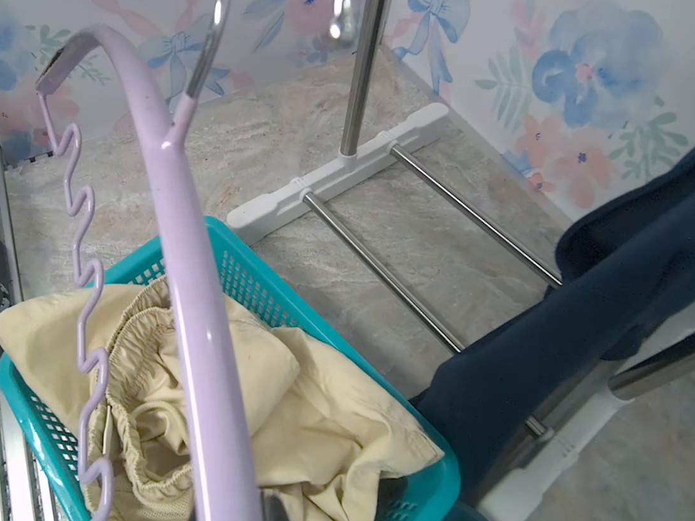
less depth (the spot at pixel (262, 255) vs the spot at pixel (166, 129))	the spot at pixel (166, 129)
which farther the spot at pixel (488, 396) or the spot at pixel (344, 307)	the spot at pixel (344, 307)
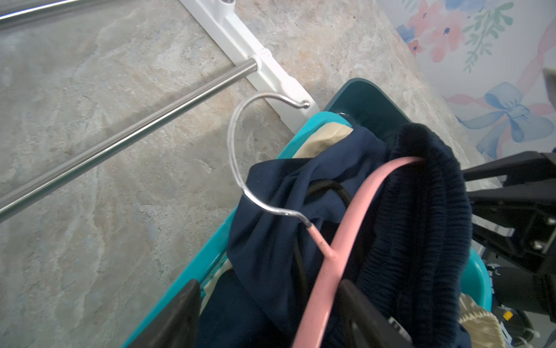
less depth (the spot at pixel (83, 59) vs the pink bar seen at (346, 228))	the pink bar seen at (346, 228)
which farther the spot at pixel (369, 51) or the spot at pixel (369, 328)	the spot at pixel (369, 51)
